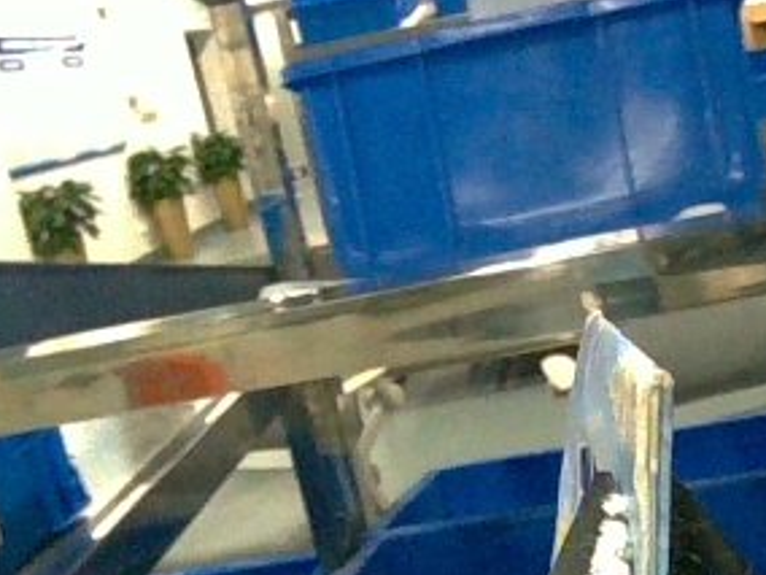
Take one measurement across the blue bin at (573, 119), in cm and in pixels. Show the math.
Real size: about 32.4 cm
Edge pixels: (319, 176), (749, 81)
Size in pixels = sqrt((749 - 319)^2 + (176 - 81)^2) = 440 px
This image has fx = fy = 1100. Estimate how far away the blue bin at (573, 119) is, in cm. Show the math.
Distance from the camera = focal length * real size / size in pixels = 1100 * 32.4 / 440 = 81.0 cm
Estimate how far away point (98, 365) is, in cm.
54.9
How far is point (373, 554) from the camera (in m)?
0.95
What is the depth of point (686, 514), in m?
0.09
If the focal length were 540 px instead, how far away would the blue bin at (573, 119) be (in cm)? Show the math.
Distance from the camera = focal length * real size / size in pixels = 540 * 32.4 / 440 = 39.8 cm
